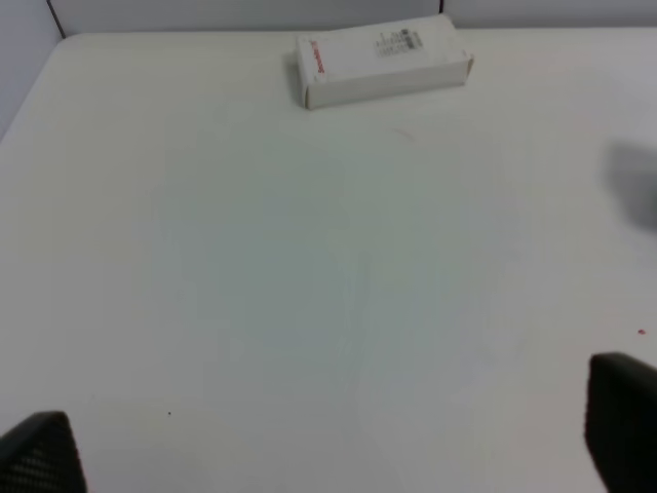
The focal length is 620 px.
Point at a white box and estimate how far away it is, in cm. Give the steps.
Pixel: (382, 60)
Edges: (298, 73), (465, 47)
Span in the image = sqrt((465 - 298)^2 + (73 - 47)^2) = 169 px
True span: about 15.7 cm
Distance from the camera = focal length * true span / span in the image = 620 * 15.7 / 169 = 57.6 cm
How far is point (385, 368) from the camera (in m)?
0.40
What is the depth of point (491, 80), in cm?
60.6
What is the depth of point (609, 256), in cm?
46.1
